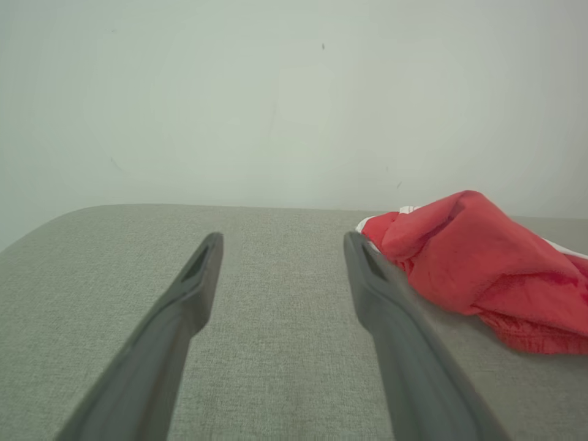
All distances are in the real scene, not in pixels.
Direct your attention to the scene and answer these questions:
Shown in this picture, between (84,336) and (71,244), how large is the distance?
0.180 m

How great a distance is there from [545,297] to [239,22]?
55.3 cm

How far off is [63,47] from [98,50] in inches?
2.47

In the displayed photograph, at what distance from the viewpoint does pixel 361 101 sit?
1.843 ft

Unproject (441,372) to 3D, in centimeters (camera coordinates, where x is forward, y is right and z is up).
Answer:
(6.3, 3.2, -3.3)

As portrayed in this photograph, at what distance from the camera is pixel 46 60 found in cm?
49.9

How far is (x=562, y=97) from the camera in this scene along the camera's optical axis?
576 mm

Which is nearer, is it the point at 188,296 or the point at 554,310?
the point at 188,296

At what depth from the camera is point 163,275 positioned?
0.289m

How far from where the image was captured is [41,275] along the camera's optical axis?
290 millimetres

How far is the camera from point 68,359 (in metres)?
0.202

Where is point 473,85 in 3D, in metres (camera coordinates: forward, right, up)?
(0.560, 0.325, 0.246)

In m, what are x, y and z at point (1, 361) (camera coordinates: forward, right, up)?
(0.198, -0.219, -0.105)

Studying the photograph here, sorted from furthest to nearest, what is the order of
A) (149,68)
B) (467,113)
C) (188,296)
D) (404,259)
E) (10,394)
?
(467,113)
(149,68)
(404,259)
(10,394)
(188,296)

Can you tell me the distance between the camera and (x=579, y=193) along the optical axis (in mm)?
654

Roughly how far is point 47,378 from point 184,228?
0.725ft

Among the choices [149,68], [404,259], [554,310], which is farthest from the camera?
[149,68]

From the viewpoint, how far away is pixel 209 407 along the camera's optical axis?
0.182 m

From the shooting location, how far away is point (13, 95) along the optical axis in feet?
1.691

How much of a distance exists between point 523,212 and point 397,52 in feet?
1.452

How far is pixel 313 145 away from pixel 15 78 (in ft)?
1.841

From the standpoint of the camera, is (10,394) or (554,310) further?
(554,310)
